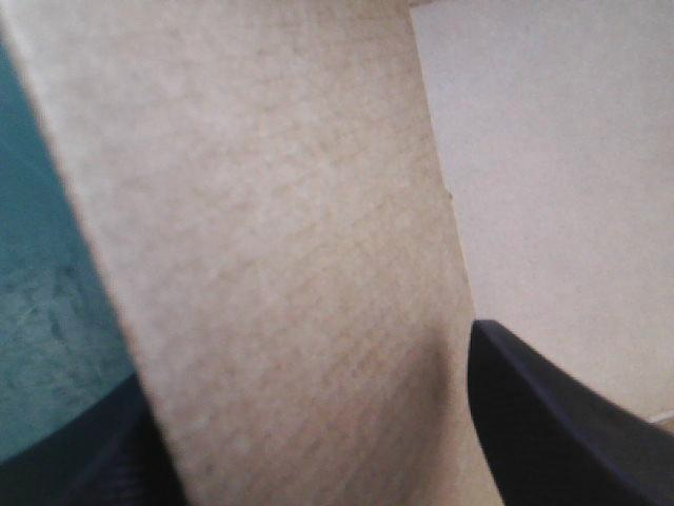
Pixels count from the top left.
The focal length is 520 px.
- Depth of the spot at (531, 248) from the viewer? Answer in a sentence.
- It's roughly 17.3 cm from the lens.
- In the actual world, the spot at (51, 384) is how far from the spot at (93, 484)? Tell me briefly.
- About 11.4 cm.
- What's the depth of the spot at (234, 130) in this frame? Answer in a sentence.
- It's roughly 7.6 cm from the lens.
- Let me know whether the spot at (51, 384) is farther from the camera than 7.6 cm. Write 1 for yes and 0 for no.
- 1
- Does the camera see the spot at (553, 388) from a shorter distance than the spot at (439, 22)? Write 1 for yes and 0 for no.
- 1
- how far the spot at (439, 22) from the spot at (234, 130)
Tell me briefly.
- Roughly 10.3 cm in a straight line.
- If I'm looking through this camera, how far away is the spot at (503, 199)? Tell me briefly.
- Roughly 16.9 cm.
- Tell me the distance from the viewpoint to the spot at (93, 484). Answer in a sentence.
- That's 6.5 cm.
